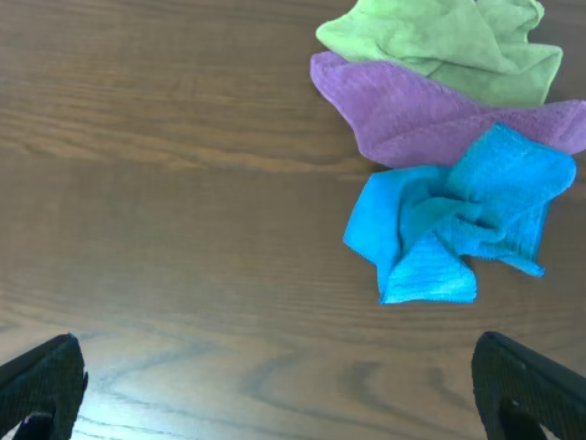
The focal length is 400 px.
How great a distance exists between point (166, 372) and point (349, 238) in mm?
218

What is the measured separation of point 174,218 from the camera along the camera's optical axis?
414 millimetres

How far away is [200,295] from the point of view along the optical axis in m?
0.395

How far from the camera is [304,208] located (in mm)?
420

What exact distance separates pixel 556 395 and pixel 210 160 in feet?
1.300

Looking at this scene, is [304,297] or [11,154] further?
[11,154]

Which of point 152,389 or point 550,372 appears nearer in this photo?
point 550,372

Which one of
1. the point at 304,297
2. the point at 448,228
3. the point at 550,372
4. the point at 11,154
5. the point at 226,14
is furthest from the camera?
the point at 226,14

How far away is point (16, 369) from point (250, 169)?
36.8 cm

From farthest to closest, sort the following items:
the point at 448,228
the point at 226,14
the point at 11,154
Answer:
1. the point at 226,14
2. the point at 11,154
3. the point at 448,228

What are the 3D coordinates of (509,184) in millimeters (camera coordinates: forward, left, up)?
(381, -200, 33)

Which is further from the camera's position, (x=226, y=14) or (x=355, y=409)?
(x=226, y=14)

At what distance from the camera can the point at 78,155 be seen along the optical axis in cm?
43.0

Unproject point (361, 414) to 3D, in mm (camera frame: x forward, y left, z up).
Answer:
(372, -63, -177)

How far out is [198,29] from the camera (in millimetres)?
475

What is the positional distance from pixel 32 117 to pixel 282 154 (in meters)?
0.289

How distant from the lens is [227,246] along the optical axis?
0.408 metres

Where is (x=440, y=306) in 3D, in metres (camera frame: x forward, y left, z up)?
(0.398, -0.142, -0.083)

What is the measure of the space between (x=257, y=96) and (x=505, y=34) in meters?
0.268

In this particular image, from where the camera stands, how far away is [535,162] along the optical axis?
1.204 ft

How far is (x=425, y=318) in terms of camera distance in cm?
39.4

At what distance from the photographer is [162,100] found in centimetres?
44.9

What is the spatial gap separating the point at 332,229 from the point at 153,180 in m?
0.196
